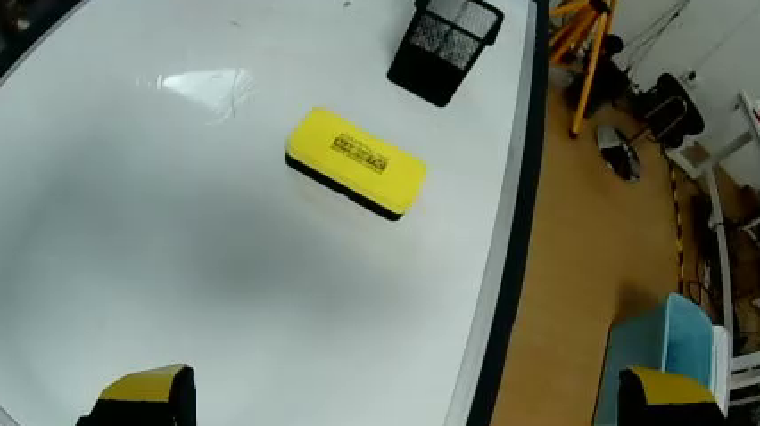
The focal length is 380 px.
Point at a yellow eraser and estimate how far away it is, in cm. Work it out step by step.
Position in the image: (332, 150)
Edge pixels: (295, 130), (416, 196)
Apparent size = sqrt((416 - 295)^2 + (196 - 130)^2) = 138 px
Actual size: about 11.2 cm
Depth = focal length * actual size / apparent size = 380 * 11.2 / 138 = 30.8 cm
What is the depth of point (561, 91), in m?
1.915
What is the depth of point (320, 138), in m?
0.293
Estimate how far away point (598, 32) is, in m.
1.487
